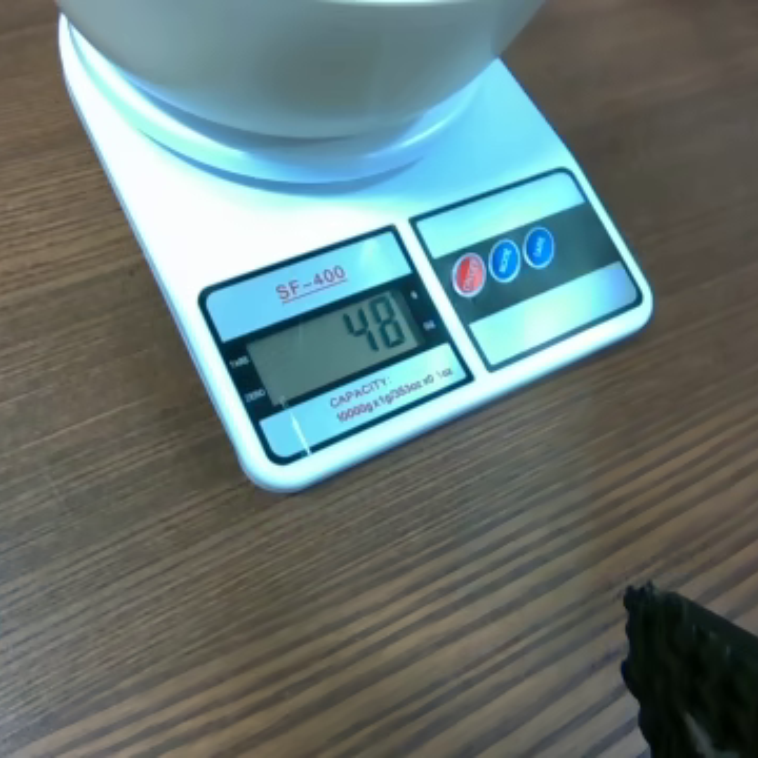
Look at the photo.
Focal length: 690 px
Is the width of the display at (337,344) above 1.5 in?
no

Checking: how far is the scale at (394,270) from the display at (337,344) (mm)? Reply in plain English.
The real-world distance between the scale at (394,270) and the display at (337,344) is approximately 32 mm.

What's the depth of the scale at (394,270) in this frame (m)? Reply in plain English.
The camera sees the scale at (394,270) at a depth of 0.213 m.

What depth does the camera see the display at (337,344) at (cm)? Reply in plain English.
The display at (337,344) has a depth from the camera of 20.2 cm.

